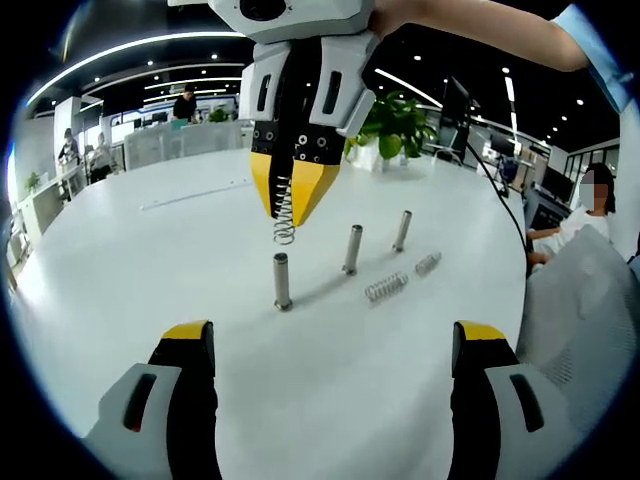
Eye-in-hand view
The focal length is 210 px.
Estimate depth: the surface at (325, 322). [cm]
17.6
I'd like the distance from the camera to the surface at (329, 275). [cm]
23.2
Please tell me the depth of the surface at (234, 235) as seen from the camera. [cm]
27.9
Tell me how far into the scene the surface at (273, 303) sits, measured from the camera. [cm]
18.8
